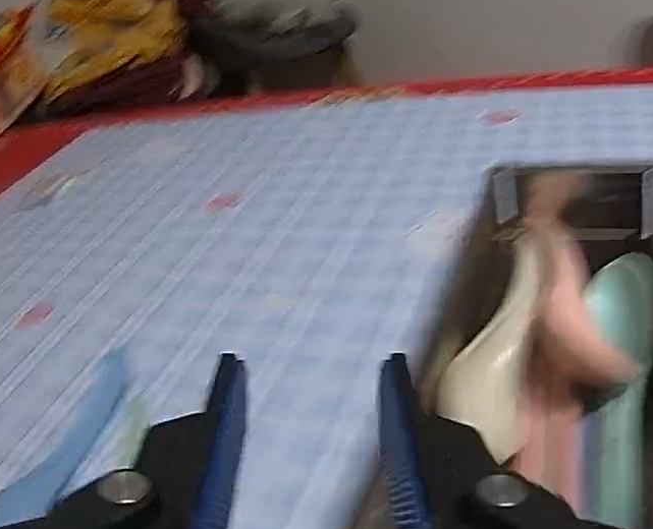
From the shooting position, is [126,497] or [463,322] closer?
[126,497]

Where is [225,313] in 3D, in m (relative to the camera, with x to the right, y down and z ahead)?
(-0.055, 0.028, 0.343)

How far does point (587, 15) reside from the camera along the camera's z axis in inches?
43.59

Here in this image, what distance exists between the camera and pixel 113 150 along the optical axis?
0.636m

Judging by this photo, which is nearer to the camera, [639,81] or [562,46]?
[639,81]

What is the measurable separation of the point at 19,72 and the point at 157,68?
22.0cm

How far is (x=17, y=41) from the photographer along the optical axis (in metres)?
0.823

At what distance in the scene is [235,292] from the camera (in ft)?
1.175

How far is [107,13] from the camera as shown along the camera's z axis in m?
1.037

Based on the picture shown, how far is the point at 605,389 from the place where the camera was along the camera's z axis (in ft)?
0.698

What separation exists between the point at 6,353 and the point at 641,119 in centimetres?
46.9

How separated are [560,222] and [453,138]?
0.528 feet

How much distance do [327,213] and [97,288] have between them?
16.2 cm

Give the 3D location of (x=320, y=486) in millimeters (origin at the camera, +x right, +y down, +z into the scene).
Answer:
(-2, 86, 232)

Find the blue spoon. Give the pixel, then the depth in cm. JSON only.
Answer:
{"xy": [64, 460], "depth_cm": 26.9}

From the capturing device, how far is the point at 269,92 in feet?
4.015

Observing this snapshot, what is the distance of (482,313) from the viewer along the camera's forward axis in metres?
0.266

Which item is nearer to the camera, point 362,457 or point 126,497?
point 126,497
